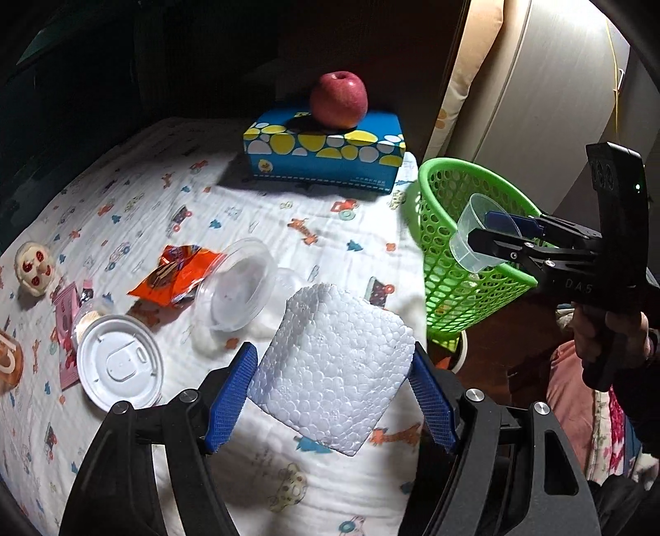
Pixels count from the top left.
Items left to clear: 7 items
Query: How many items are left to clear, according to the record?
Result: 7 items
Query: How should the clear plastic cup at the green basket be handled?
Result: Grip it lightly to avoid crushing it.
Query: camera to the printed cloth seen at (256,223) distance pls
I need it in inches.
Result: 12.3
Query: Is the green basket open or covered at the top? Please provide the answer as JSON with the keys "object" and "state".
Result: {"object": "green basket", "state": "open"}
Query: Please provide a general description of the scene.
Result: A surface covered with a white patterned cloth holds assorted items, including a blue box with a fruit on top, an orange wrapper and clear plastic containers. In the foreground, a black gripper with blue pads is positioned around a white, bumpy-textured piece of material. To the right, a person operates a second black gripper that holds a clear plastic cup at a green perforated basket.
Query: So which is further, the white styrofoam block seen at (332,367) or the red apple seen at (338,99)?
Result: red apple
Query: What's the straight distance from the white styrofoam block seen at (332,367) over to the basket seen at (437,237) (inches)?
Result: 10.7
